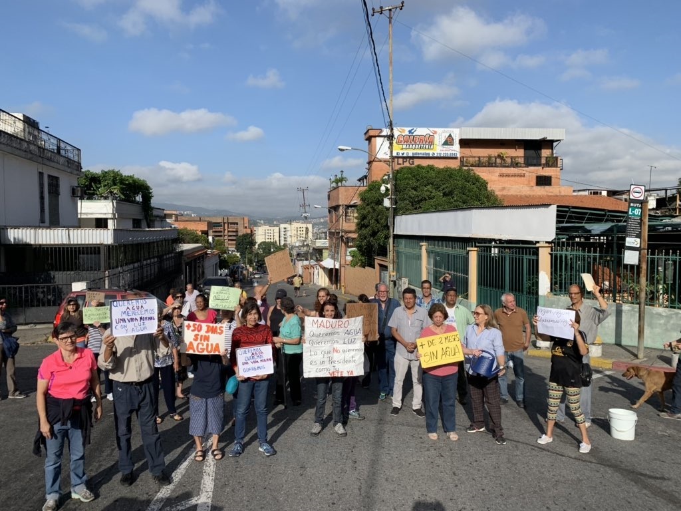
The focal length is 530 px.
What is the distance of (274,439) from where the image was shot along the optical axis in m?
6.79

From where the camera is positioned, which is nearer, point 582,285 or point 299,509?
point 299,509

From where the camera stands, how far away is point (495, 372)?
21.9ft

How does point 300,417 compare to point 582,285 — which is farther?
point 582,285

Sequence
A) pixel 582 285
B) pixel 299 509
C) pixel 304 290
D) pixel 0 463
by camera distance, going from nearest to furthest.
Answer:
1. pixel 299 509
2. pixel 0 463
3. pixel 582 285
4. pixel 304 290

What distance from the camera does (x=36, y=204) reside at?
24.7m

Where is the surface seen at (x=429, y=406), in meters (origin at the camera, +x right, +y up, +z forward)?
(1.13, -1.91, 6.69)

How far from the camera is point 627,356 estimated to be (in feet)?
40.3

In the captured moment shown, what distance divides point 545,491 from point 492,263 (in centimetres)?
1255

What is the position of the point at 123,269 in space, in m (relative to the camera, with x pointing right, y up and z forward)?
(-9.45, -0.62, 23.06)

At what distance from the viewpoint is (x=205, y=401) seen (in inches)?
240

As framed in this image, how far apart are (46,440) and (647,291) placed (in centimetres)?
1381

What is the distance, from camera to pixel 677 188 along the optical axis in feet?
63.0

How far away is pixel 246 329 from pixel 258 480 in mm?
1708

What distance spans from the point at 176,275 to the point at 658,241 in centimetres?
2994

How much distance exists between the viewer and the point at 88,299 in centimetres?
1202

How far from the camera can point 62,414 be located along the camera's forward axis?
5027 mm

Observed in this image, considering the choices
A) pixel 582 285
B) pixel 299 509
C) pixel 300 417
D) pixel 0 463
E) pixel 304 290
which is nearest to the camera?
pixel 299 509

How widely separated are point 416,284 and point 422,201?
9.28 m

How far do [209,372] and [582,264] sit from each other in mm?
11514

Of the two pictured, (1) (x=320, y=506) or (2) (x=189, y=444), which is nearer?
(1) (x=320, y=506)

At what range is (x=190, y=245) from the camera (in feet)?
166

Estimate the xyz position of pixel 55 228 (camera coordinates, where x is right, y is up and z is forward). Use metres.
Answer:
(-10.91, 1.03, 20.30)
